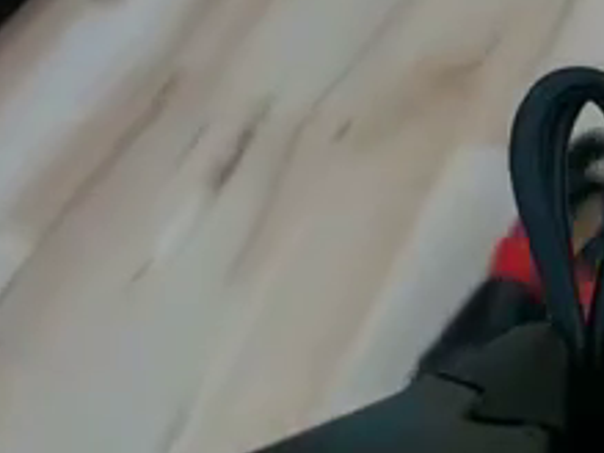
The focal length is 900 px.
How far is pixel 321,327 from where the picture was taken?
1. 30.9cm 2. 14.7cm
1
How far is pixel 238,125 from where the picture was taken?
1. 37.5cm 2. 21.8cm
1
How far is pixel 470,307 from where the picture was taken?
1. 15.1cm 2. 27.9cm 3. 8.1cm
2
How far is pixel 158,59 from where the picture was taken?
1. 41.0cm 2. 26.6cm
1
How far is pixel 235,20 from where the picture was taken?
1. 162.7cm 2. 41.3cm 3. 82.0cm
2
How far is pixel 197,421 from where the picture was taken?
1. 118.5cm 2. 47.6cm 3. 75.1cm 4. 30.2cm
4
